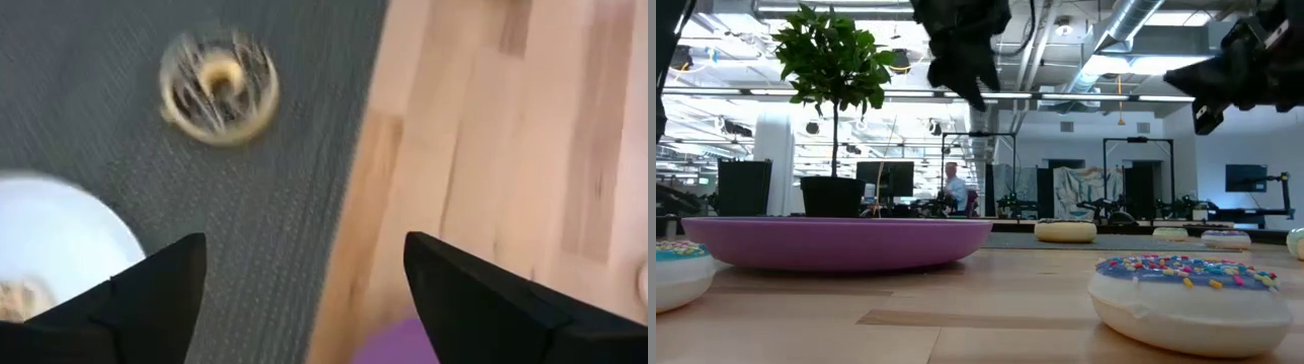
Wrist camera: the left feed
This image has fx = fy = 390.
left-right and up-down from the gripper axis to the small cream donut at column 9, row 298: left 0.17 m, down 0.09 m
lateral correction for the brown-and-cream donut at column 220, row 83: left 0.05 m
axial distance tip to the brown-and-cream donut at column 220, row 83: 0.17 m
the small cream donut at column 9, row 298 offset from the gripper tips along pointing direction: 0.10 m
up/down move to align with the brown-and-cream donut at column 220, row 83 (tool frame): up 0.03 m
